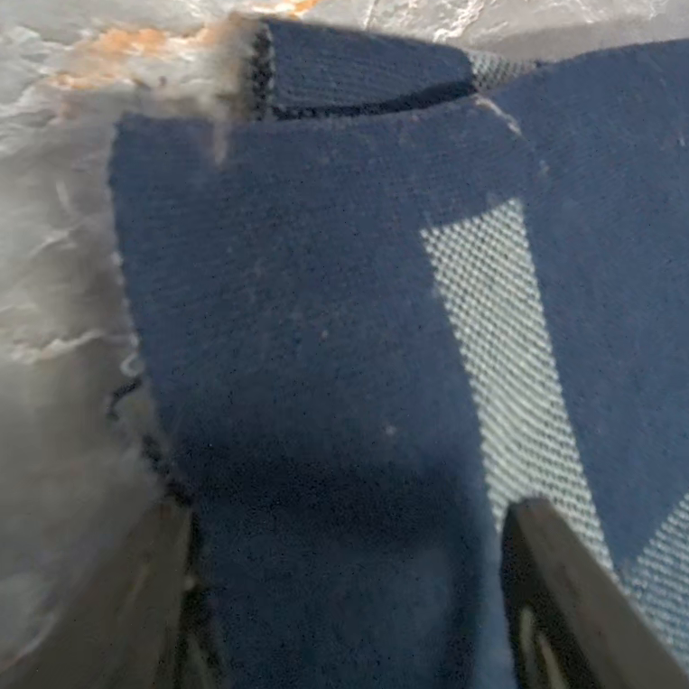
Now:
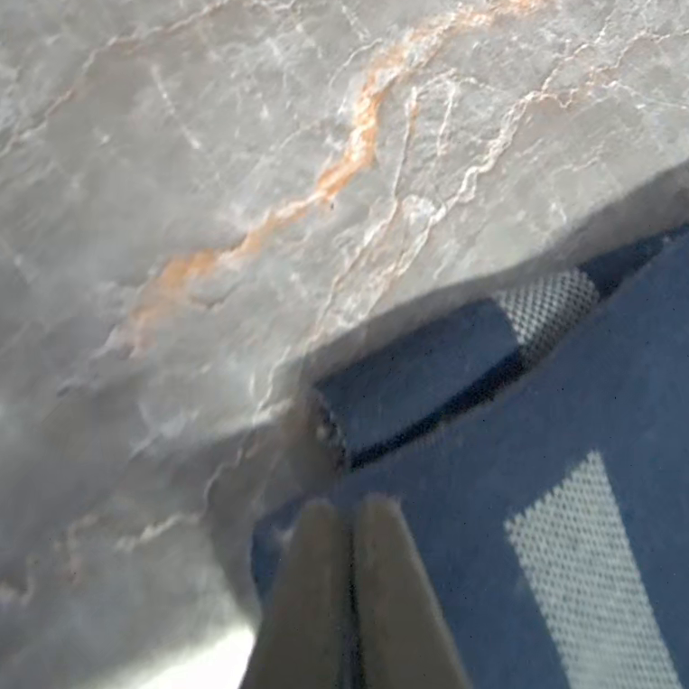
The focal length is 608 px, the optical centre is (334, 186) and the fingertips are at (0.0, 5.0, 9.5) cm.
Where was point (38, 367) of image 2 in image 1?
out of view
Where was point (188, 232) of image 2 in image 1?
[133, 2]
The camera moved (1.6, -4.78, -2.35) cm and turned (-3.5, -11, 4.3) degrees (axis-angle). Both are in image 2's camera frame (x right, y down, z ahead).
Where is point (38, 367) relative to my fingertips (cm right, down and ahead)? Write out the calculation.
Same point in image 1: out of view, so can't triangulate
Estimated depth ≈ 12.5 cm
Right of the camera ≈ -6.1 cm
Down from the camera ≈ 3.5 cm
Offset = (right, down, depth) − fingertips = (-6.1, 3.5, 12.5) − (0.0, 5.0, 9.5) = (-6.1, -1.5, 3.0) cm
If I closed now, would that point be between the fingertips? no
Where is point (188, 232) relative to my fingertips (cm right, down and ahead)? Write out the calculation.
Same point in image 1: (133, 2)
Lens distortion: small
With the camera's turn undone = (133, 2) rotated by (3.5, 11, -4.3) degrees = (240, -19)
Shift in y = -19 − 232 = -251 px
Pixels from centre = -19 − 186 = -205 px
Depth = (focal length × move down − pixels from centre × move ahead) / shift = (608 × (-4.78) − (-205) × (-2.35)) / (-251) = (-2906.24 − 481.75) / (-251) = -3387.99 / (-251) = 13.5 cm
Right of the camera = (x − centre x) × depth / focal length = (188 − 334) × 13.5 / 608 = -3.2 cm
Down from the camera = (y − centre y) × depth / focal length = (232 − 186) × 13.5 / 608 = 1.0 cm
Offset = (right, down, depth) − fingertips = (-3.2, 1.0, 13.5) − (0.0, 5.0, 9.5) = (-3.2, -4.0, 4.0) cm
If I closed now, would that point be between the fingertips? no
